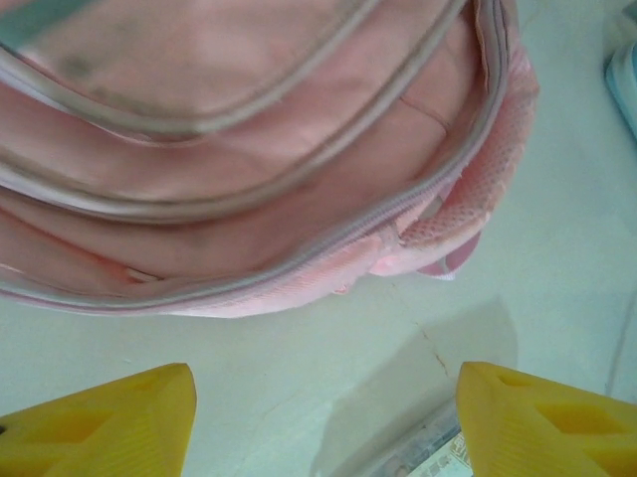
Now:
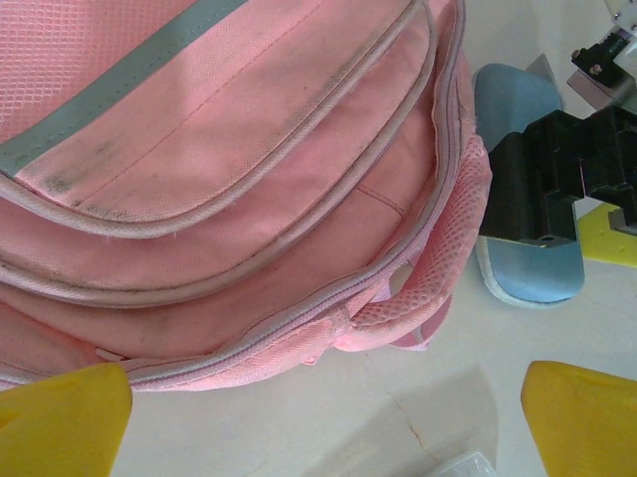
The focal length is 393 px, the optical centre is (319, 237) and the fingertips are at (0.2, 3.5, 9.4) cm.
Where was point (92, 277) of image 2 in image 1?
[118, 187]
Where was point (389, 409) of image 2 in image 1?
[416, 339]
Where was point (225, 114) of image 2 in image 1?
out of view
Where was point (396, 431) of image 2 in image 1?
[423, 360]
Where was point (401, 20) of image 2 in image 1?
out of view
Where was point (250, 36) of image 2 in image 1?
out of view
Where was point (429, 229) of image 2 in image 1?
[483, 138]
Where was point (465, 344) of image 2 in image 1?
[489, 274]
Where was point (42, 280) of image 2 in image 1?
[60, 188]
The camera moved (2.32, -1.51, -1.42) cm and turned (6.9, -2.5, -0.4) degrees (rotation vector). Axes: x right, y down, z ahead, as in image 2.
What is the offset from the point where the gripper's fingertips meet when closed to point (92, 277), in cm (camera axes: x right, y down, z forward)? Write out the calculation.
In image 1: (118, 187)
Lens distortion: small
Without the rotation = (118, 187) rotated by (-6.9, 2.5, 0.4) degrees = (141, 234)
Disparity in x = 141 - 92 = 49 px
Pixels from centre = 141 - 319 = -178 px
Depth = (focal length × move right - pixels from centre × move ahead) / disparity = (393 × 2.32 - (-178) × (-1.42)) / 49 = (911.76 - 252.76) / 49 = 659 / 49 = 13.4 cm
Right of the camera = (x - centre x) × depth / focal length = (92 - 319) × 13.4 / 393 = -7.7 cm
Down from the camera = (y - centre y) × depth / focal length = (277 - 237) × 13.4 / 393 = 1.4 cm
Offset = (right, down, depth) - fingertips = (-7.7, 1.4, 13.4) - (0.2, 3.5, 9.4) = (-7.9, -2.1, 4.0) cm
Would the fingertips close on that exact spot? no
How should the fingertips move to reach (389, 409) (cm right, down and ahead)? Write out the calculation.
In image 1: (416, 339)
Lens distortion: small
Without the rotation = (416, 339) rotated by (-6.9, 2.5, 0.4) degrees = (438, 394)
Disparity in x = 438 - 389 = 49 px
Pixels from centre = 438 - 319 = 119 px
Depth = (focal length × move right - pixels from centre × move ahead) / disparity = (393 × 2.32 - 119 × (-1.42)) / 49 = (911.76 - (-168.98)) / 49 = 1080.74 / 49 = 22.1 cm
Right of the camera = (x - centre x) × depth / focal length = (389 - 319) × 22.1 / 393 = 3.9 cm
Down from the camera = (y - centre y) × depth / focal length = (409 - 237) × 22.1 / 393 = 9.7 cm
Offset = (right, down, depth) - fingertips = (3.9, 9.7, 22.1) - (0.2, 3.5, 9.4) = (3.7, 6.2, 12.7) cm
Would the fingertips close on that exact spot? no
